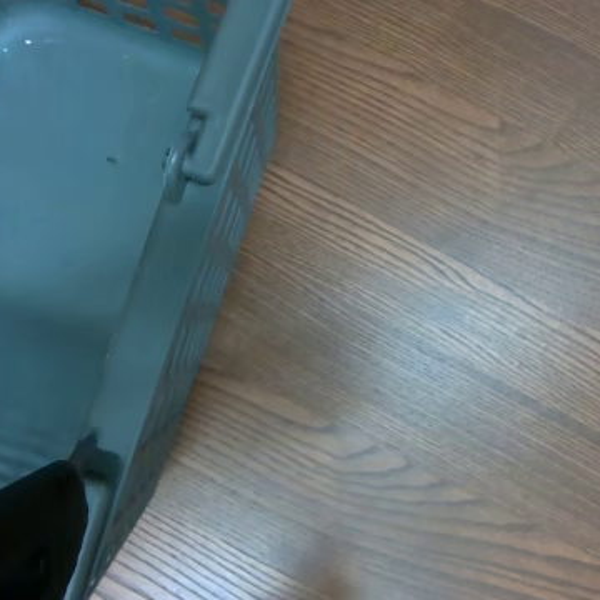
Is the basket at 29,250 leftward or rightward of the gripper?
=> left
Is the basket at 29,250 still farther away than 390 millimeters along the line the tool tip is pointing?
=> Nope.
